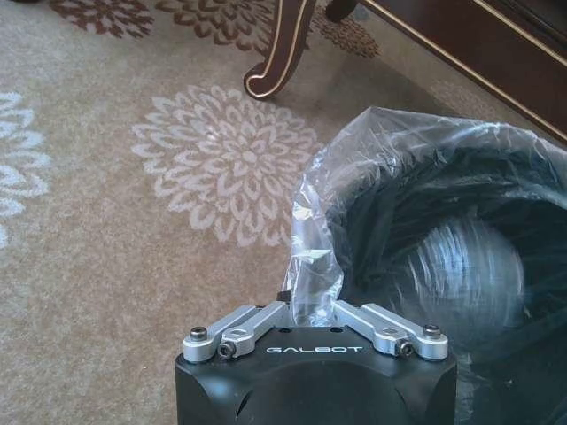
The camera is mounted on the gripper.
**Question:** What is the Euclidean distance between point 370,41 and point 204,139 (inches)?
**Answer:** 39.4 in

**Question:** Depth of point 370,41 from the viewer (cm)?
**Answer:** 139.1 cm

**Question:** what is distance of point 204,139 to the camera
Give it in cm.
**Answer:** 72.6 cm

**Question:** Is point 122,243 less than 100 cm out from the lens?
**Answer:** yes

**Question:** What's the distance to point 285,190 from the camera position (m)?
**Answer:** 0.740 m

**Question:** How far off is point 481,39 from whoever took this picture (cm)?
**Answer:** 62.2 cm

